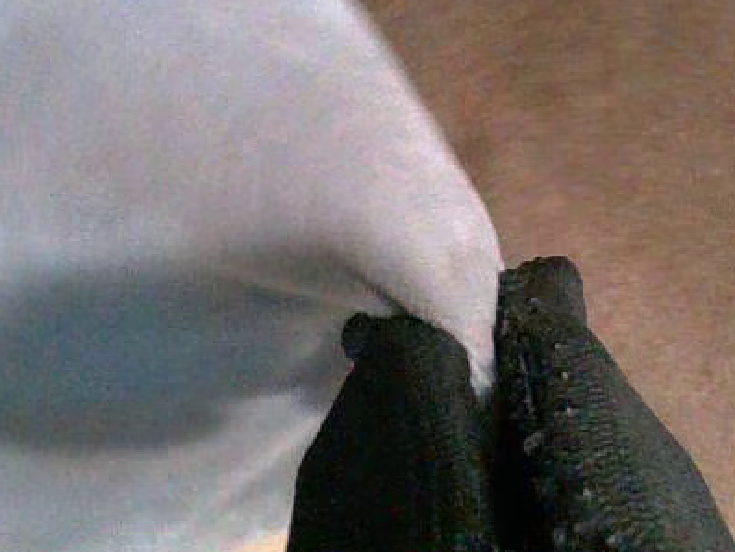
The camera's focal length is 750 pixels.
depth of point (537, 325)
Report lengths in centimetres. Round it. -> 8
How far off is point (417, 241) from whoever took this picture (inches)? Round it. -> 3
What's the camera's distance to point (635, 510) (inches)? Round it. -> 2
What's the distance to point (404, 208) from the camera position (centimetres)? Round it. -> 8
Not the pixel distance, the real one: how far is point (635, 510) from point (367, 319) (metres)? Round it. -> 0.03
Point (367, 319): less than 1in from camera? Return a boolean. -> false
